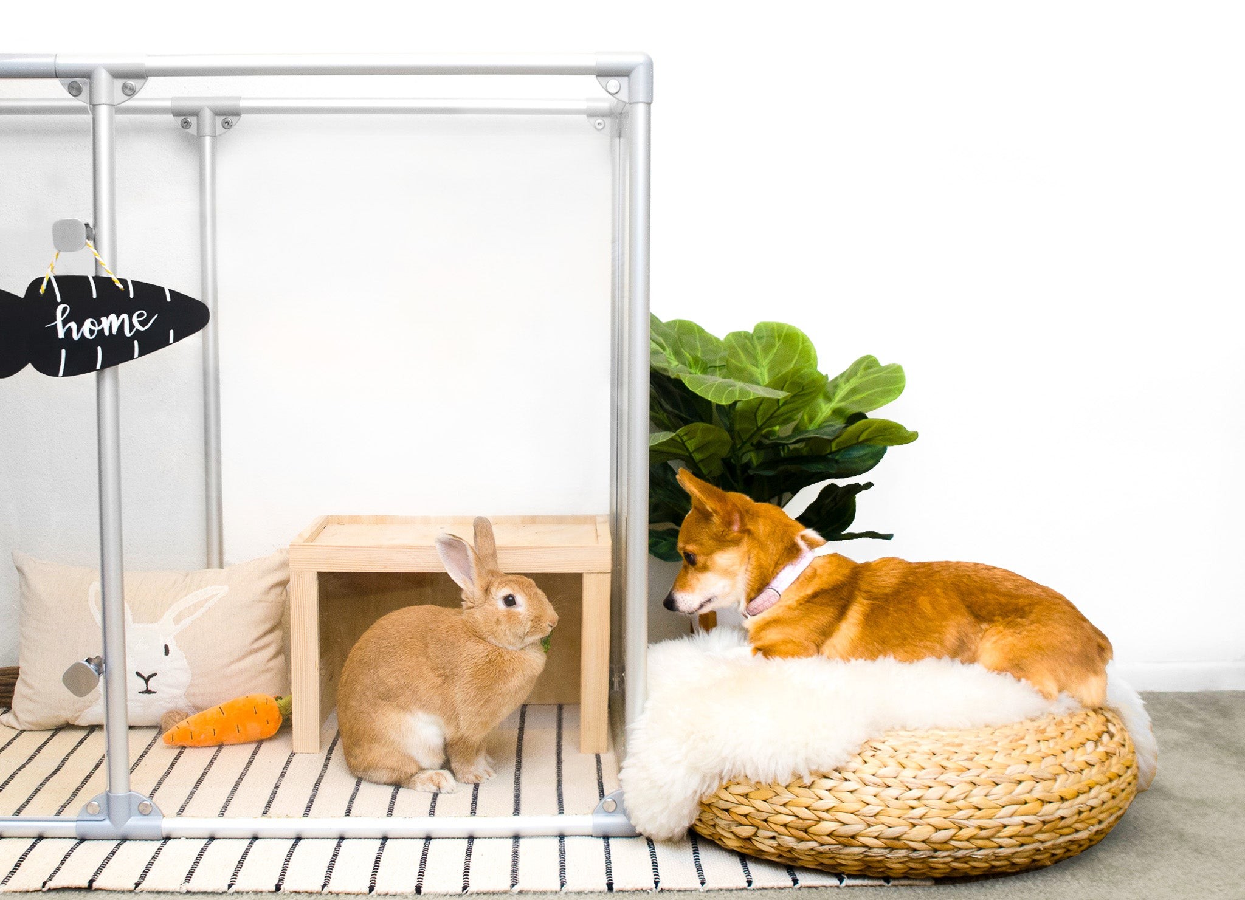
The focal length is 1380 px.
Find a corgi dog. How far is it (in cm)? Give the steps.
Position in the image: (878, 600)
Opposite edges: (680, 548), (1109, 660)
Apparent span = √((1109 − 680)² + (660 − 548)²) = 443 px
Physical span ≈ 58.3 cm
Distance = focal length × physical span ÷ apparent span = 1380 × 58.3 ÷ 443 = 181.6 cm
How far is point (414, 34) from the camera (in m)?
2.175
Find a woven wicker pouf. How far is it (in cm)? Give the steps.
Position in the image: (943, 800)
Opposite edges: (700, 833), (1133, 773)
Apparent span = √((1133 − 700)² + (833 − 773)²) = 437 px
Physical span ≈ 52.4 cm
Distance = focal length × physical span ÷ apparent span = 1380 × 52.4 ÷ 437 = 165.5 cm
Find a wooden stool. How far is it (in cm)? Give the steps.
Position in the image: (422, 558)
Opposite edges: (290, 605), (609, 587)
Apparent span = √((609 − 290)² + (605 − 587)²) = 320 px
Physical span ≈ 40.7 cm
Distance = focal length × physical span ÷ apparent span = 1380 × 40.7 ÷ 320 = 175.5 cm
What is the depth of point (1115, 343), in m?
2.345
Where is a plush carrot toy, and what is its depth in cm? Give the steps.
Position in the image: (231, 722)
Opposite edges: (165, 738), (289, 707)
Apparent span = √((289 − 165)² + (738 − 707)²) = 128 px
Physical span ≈ 16.5 cm
Distance = focal length × physical span ÷ apparent span = 1380 × 16.5 ÷ 128 = 177.9 cm
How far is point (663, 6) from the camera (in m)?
2.202
